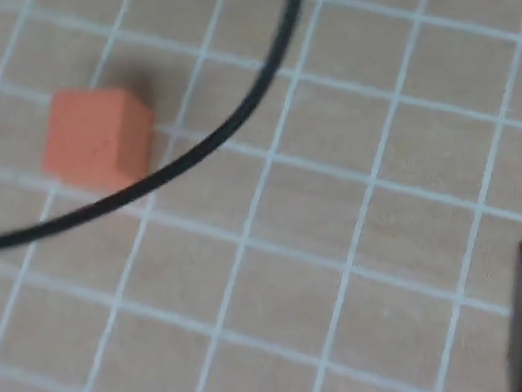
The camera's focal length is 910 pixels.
The real width of the orange cube is roughly 4.7cm.
Along the camera's viewing axis, the orange cube is 39.9cm out.
